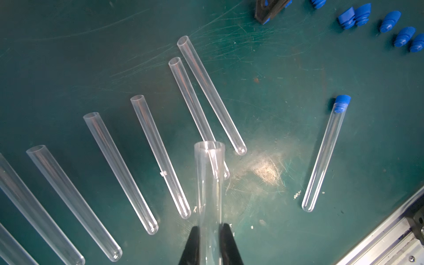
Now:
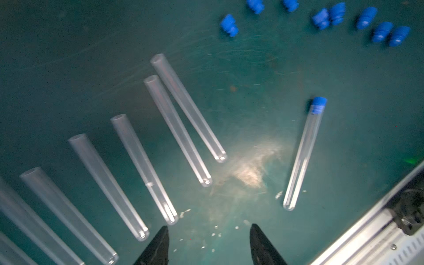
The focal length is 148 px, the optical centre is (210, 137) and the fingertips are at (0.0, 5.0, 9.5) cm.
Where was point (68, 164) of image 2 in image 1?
[78, 145]
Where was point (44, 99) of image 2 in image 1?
[59, 73]
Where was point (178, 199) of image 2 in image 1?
[192, 192]
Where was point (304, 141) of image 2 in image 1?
[325, 140]
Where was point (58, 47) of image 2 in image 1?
[80, 20]
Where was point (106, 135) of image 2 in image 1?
[122, 116]
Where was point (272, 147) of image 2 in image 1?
[293, 144]
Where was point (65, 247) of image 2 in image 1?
[65, 238]
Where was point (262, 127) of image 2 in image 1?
[284, 122]
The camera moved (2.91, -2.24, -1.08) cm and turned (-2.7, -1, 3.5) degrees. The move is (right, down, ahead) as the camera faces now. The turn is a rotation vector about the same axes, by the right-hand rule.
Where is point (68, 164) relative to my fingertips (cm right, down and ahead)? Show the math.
In image 1: (78, 145)
Lens distortion: small
With the camera's turn undone = (78, 145) rotated by (2.7, 1, -3.5) degrees = (83, 146)
Shift in y = 146 - 164 = -18 px
Pixels from centre = 146 - 137 = 9 px
Depth = (focal length · move down - pixels from centre · move ahead) / shift = (148 · (-2.24) - 9 · (-1.08)) / (-18) = (-331.52 - (-9.72)) / (-18) = -321.8 / (-18) = 17.9 cm
Right of the camera ≈ -17.1 cm
Down from the camera ≈ 3.0 cm
Offset = (right, down, depth) - fingertips = (-17.1, 3.0, 17.9) - (0.0, 5.0, 9.5) = (-17.1, -2.0, 8.4) cm
If I closed now, would that point be between the fingertips? no
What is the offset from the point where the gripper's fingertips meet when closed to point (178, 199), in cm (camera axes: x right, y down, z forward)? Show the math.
In image 1: (192, 192)
Lens distortion: small
With the camera's turn undone = (192, 192) rotated by (2.7, 1, -3.5) degrees = (198, 185)
Shift in x = 198 - 178 = 20 px
Pixels from centre = 198 - 210 = -12 px
Depth = (focal length · move right - pixels from centre · move ahead) / shift = (148 · 2.91 - (-12) · (-1.08)) / 20 = (430.68 - 12.96) / 20 = 417.72 / 20 = 20.9 cm
Right of the camera ≈ -4.4 cm
Down from the camera ≈ 8.2 cm
Offset = (right, down, depth) - fingertips = (-4.4, 8.2, 20.9) - (0.0, 5.0, 9.5) = (-4.4, 3.2, 11.4) cm
If I closed now, would that point be between the fingertips? no
